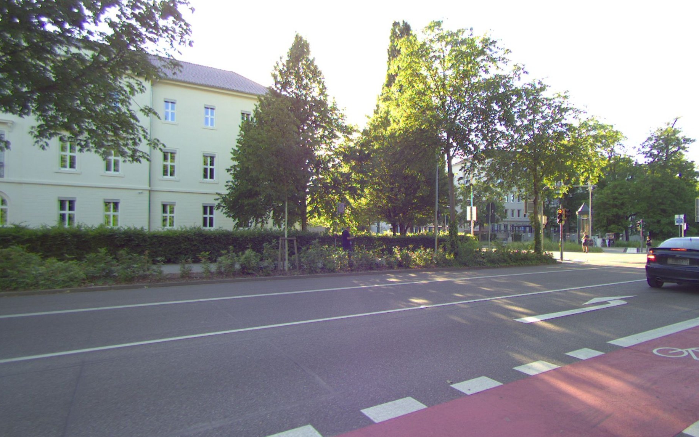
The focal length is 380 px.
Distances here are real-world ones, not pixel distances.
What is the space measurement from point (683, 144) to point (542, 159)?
167 feet

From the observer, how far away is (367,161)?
84.1 ft

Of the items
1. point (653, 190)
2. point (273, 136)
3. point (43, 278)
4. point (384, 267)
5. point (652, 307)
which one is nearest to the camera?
point (652, 307)

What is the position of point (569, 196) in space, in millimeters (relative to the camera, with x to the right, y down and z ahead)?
(40894, -3958, 69227)

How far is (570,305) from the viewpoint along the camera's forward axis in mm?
7280

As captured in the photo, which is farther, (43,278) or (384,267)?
(384,267)

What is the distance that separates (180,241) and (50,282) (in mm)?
7150

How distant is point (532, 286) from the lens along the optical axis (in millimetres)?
9856

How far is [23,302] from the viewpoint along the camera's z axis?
25.6ft

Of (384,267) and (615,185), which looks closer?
(384,267)

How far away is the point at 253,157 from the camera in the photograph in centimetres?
1336

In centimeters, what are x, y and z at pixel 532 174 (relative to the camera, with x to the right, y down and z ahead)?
(1062, -242, 2167)

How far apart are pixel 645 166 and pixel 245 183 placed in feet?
189

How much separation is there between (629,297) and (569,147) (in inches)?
499

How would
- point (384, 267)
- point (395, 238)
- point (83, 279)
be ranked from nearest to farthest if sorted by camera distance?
point (83, 279), point (384, 267), point (395, 238)

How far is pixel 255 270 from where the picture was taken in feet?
43.8

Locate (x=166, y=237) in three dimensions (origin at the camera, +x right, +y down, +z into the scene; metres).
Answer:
(-8.08, 0.80, 16.69)

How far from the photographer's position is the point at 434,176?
2457 cm

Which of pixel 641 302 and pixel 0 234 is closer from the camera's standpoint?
pixel 641 302

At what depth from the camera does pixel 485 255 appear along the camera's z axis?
61.1ft

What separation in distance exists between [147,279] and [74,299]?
2.63m

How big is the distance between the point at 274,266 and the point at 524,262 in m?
12.7

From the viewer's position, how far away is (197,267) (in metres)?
14.1
